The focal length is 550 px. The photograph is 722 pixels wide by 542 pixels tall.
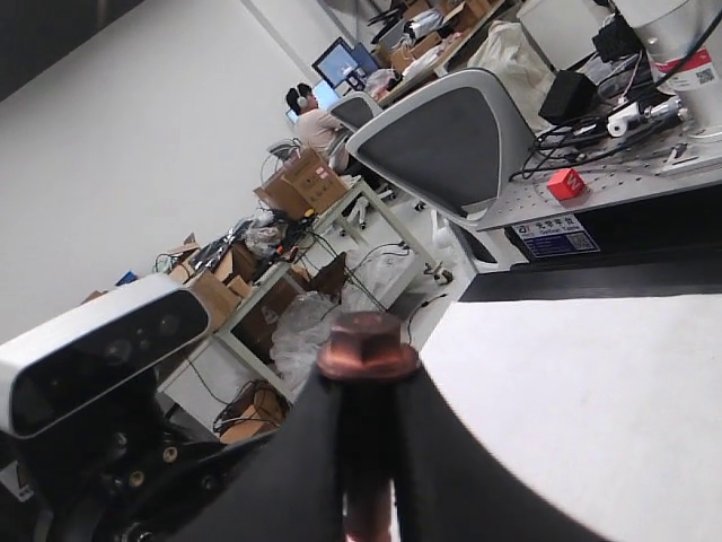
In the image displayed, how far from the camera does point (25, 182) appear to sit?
128.62 inches

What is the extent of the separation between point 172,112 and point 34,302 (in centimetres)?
141.4

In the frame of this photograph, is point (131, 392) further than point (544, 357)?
No

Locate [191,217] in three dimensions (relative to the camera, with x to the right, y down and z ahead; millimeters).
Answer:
(-1141, -191, 3596)

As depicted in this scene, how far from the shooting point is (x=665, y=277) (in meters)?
0.584

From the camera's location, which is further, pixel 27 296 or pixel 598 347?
pixel 27 296

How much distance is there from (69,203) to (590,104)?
10.548 feet

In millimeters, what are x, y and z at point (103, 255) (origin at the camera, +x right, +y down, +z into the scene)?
(-1615, 54, 3408)

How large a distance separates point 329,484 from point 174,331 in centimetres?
14.5

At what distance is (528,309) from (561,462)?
0.761ft

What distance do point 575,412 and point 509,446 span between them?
0.236ft

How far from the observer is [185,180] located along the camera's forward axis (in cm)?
360.0

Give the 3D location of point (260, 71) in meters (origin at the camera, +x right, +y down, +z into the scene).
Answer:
(-0.745, -1.216, 3.860)

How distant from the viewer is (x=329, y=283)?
9.453 ft

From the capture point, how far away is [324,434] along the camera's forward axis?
0.091 m

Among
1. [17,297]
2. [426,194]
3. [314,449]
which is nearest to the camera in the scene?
[314,449]

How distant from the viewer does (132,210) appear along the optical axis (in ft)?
11.406

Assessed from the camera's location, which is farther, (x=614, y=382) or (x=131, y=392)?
(x=614, y=382)

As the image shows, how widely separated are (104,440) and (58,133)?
3.661 metres

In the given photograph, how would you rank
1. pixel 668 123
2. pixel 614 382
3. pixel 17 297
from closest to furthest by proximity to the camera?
pixel 614 382 → pixel 668 123 → pixel 17 297

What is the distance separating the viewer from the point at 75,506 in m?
0.198

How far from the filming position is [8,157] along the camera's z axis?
3238 mm

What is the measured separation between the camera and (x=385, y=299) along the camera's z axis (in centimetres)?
270.0
